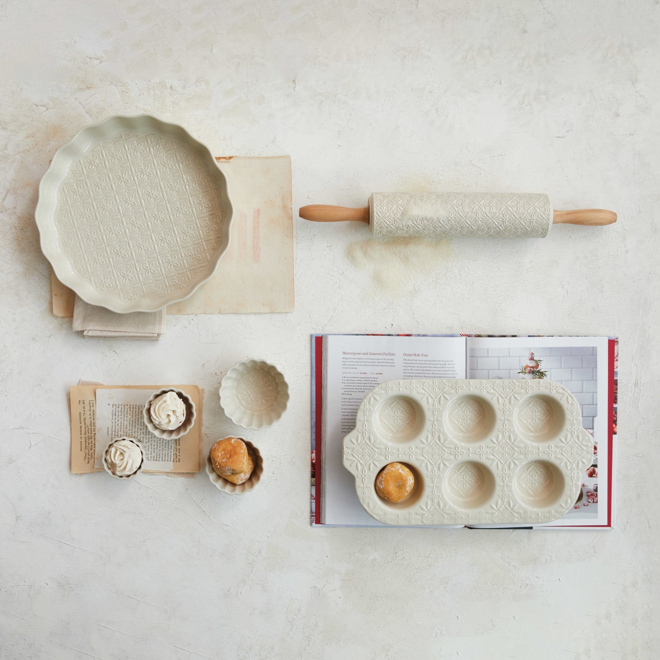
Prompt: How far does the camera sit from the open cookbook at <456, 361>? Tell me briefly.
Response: The open cookbook at <456, 361> appears at a camera distance of 76.7cm.

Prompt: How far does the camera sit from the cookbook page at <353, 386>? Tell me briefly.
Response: The cookbook page at <353, 386> appears at a camera distance of 76.5cm.

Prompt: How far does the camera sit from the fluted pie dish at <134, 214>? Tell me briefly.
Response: The fluted pie dish at <134, 214> appears at a camera distance of 74.2cm.

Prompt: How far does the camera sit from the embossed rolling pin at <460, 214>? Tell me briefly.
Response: The embossed rolling pin at <460, 214> appears at a camera distance of 72.6cm.

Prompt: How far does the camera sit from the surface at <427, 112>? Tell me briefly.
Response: The surface at <427, 112> appears at a camera distance of 76.9cm.

